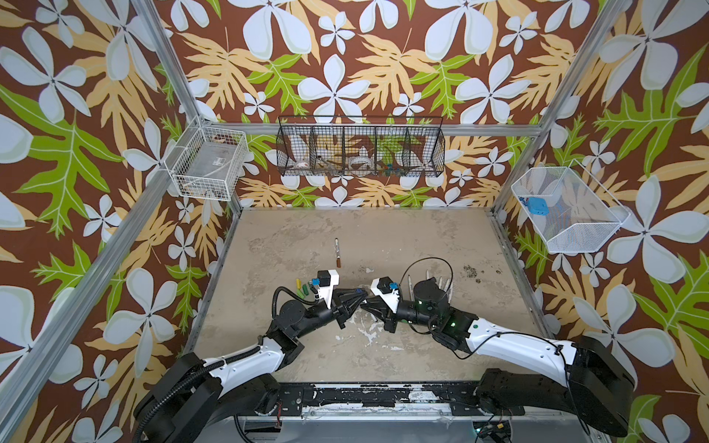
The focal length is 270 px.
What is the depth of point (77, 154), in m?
0.53
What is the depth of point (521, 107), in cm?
90.5
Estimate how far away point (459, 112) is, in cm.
91.7
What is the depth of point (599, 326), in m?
0.73
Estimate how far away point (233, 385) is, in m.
0.49
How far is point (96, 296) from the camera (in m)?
0.53
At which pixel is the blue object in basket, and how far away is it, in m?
(537, 205), 0.873 m
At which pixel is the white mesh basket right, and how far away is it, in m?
(582, 217), 0.787 m
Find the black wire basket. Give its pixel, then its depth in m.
(344, 145), 0.983 m
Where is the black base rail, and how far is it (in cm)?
(424, 399), 76.6 cm
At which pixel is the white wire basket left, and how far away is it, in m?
(208, 164), 0.869 m
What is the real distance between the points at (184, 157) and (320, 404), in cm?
82.6
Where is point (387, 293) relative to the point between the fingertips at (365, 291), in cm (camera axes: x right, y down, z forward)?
5.0, -1.0, -7.9
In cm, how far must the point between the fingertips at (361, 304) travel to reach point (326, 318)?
11.5
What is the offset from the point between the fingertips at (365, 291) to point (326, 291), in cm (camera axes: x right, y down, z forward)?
-9.5, -1.1, -6.3
